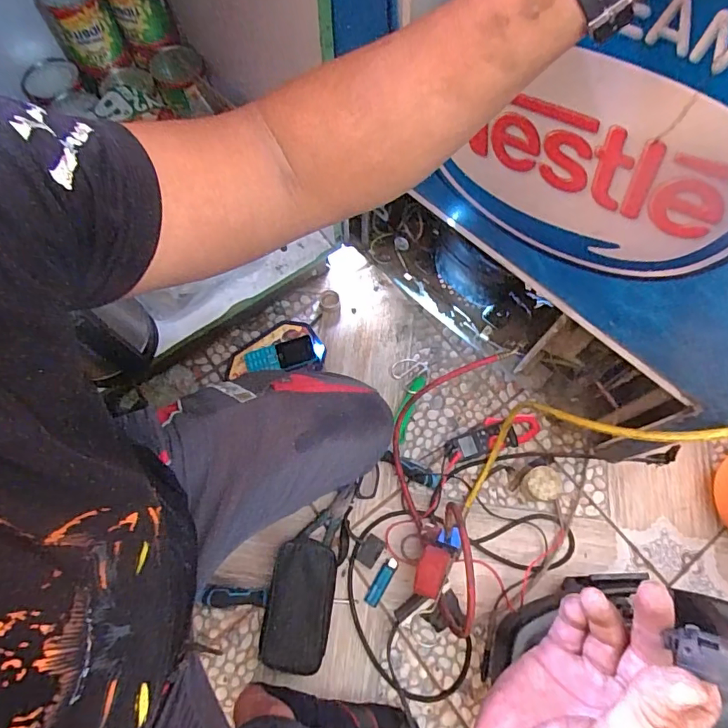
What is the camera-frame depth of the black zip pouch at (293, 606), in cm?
76.3
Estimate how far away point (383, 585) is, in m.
0.793
